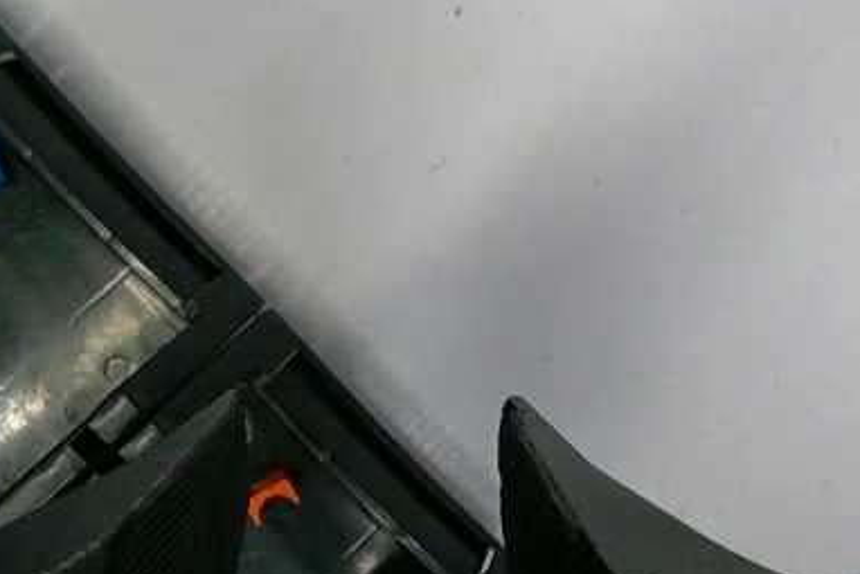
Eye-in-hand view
approach-axis distance from fingertips to the orange curved lego - 56 millimetres.
gripper lateral delta to the orange curved lego - Left 37 millimetres.
